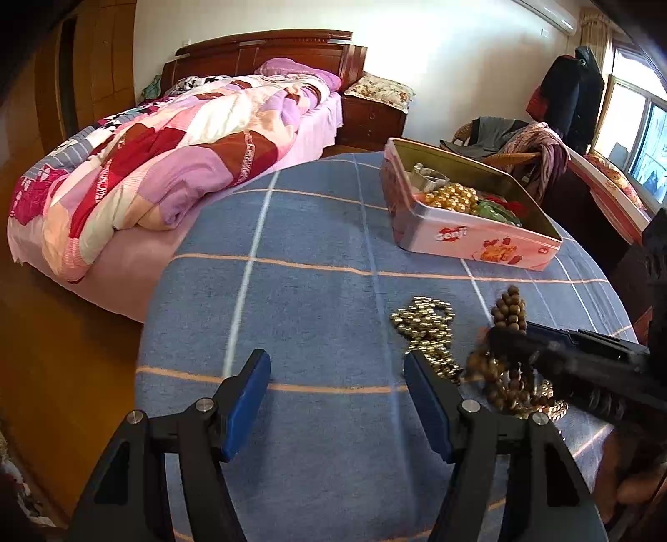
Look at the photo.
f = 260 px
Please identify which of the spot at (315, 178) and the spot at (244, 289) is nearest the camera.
spot at (244, 289)
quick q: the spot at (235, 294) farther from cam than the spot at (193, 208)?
no
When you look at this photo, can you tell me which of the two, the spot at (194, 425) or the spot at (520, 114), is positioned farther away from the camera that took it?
spot at (520, 114)
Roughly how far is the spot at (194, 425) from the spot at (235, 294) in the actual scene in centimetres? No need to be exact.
10
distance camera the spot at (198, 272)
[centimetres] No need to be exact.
16
